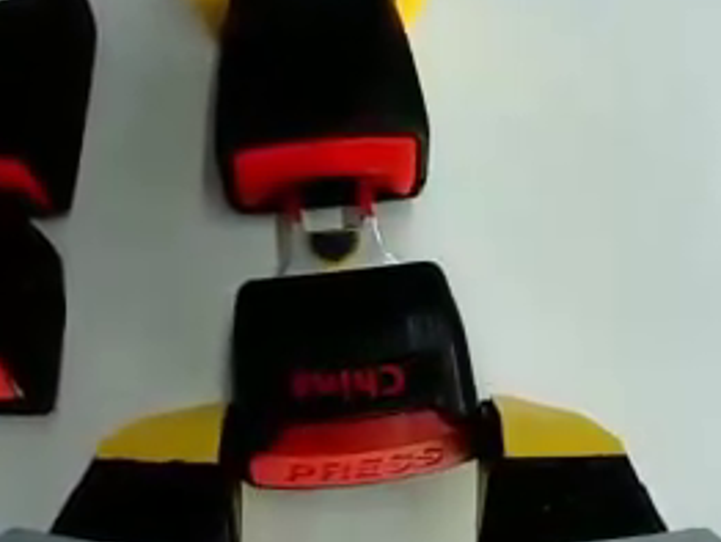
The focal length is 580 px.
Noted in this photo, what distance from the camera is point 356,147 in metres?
0.132

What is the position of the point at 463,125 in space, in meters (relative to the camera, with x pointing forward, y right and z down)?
(0.169, 0.031, -0.043)

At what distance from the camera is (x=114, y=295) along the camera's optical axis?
0.479 feet

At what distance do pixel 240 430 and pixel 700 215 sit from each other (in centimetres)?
14.6

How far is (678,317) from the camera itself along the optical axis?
0.149m

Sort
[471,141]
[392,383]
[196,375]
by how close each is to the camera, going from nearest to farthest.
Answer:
[392,383] → [196,375] → [471,141]

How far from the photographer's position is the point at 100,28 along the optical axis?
0.178 m

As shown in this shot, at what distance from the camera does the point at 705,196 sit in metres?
0.163

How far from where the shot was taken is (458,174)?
6.40 inches

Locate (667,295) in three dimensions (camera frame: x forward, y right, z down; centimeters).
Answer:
(15.1, 8.7, 1.0)

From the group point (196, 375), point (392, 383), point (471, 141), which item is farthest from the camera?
point (471, 141)

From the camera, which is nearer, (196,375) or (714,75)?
(196,375)

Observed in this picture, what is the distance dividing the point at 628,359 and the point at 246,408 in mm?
98

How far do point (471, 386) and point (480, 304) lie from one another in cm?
3.2

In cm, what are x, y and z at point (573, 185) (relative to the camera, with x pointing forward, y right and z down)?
(16.3, 6.3, -2.3)

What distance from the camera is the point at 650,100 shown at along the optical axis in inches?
6.91

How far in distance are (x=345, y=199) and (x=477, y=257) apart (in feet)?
0.129

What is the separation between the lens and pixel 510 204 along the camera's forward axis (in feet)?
0.524

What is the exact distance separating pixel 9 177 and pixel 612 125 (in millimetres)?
178

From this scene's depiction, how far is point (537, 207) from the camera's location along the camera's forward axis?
16.0 centimetres

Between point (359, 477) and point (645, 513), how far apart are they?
0.202 feet

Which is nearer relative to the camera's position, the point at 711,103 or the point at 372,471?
the point at 372,471
